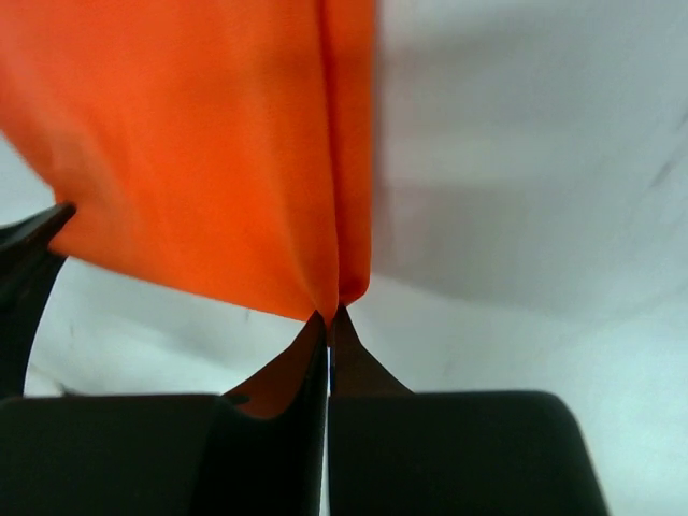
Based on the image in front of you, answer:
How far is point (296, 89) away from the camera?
0.131 m

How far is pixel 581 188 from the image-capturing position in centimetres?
11.1

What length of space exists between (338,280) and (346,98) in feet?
0.208

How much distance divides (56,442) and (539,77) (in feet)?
0.380

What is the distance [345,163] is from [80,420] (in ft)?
0.386

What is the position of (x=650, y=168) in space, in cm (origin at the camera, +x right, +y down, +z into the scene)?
(7.3, -2.3, 10.1)

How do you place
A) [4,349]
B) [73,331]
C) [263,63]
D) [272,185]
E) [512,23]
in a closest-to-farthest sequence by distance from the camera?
1. [512,23]
2. [263,63]
3. [272,185]
4. [4,349]
5. [73,331]

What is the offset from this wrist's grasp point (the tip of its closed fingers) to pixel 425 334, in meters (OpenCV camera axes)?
(0.036, 0.009, 0.017)

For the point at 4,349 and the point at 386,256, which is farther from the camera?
the point at 4,349

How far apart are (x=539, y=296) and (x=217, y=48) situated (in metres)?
0.133

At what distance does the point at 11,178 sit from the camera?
0.293m

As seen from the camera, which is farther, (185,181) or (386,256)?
(185,181)

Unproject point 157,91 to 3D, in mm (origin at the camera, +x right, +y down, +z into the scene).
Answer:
(-75, -67, 166)

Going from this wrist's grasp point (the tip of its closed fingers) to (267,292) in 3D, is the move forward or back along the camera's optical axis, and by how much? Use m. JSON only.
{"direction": "forward", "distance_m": 0.043}

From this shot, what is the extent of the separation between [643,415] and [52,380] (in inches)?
25.71

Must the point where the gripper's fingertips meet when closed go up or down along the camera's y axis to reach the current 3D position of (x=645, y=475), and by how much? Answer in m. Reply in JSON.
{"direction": "down", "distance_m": 0.055}

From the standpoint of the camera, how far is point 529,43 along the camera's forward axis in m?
0.101

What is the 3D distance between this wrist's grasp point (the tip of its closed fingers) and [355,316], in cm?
3.3

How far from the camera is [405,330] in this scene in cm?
17.0

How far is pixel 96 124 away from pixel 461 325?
189 millimetres

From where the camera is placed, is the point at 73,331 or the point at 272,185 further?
the point at 73,331

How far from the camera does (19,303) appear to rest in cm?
20.0

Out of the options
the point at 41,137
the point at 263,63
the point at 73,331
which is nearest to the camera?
the point at 263,63

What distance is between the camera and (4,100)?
0.750 ft

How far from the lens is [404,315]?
16.6cm

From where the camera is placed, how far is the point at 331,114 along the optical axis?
13.3cm

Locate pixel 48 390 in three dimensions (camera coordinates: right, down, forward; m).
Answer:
(-0.426, 0.185, 0.599)
